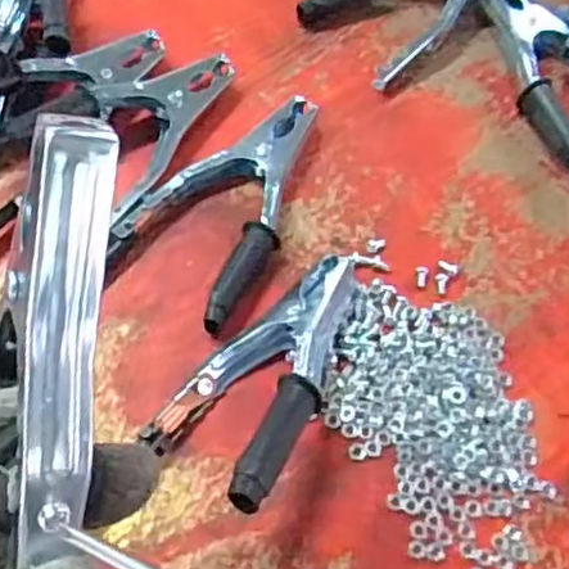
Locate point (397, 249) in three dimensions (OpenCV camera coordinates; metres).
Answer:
(0.063, -0.020, 0.449)

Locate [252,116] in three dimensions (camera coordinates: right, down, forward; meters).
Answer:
(-0.019, -0.102, 0.474)

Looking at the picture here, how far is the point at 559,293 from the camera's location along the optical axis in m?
0.449

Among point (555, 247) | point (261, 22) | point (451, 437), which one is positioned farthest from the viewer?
point (261, 22)

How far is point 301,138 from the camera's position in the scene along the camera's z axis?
0.449 meters

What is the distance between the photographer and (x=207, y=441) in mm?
396

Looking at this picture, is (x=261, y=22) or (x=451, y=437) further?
(x=261, y=22)

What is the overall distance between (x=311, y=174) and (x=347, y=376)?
4.89 inches

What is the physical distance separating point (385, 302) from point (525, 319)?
0.257 feet

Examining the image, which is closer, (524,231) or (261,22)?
(524,231)

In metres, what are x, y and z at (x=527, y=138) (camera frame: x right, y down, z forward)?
(0.148, -0.090, 0.491)

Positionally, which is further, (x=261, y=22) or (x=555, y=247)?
(x=261, y=22)

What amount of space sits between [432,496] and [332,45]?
0.929ft

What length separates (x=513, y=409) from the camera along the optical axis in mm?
416

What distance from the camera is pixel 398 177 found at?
0.468 metres

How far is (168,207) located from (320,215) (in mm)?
86

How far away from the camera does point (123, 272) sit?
1.392ft

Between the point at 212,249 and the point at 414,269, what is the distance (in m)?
0.112

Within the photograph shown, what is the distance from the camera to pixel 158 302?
0.424m

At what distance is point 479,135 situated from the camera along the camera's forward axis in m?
0.488

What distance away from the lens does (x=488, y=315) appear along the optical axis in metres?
0.439

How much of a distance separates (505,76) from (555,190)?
0.284 feet

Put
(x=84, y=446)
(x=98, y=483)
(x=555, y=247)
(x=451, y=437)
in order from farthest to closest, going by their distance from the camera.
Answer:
(x=555, y=247), (x=451, y=437), (x=98, y=483), (x=84, y=446)
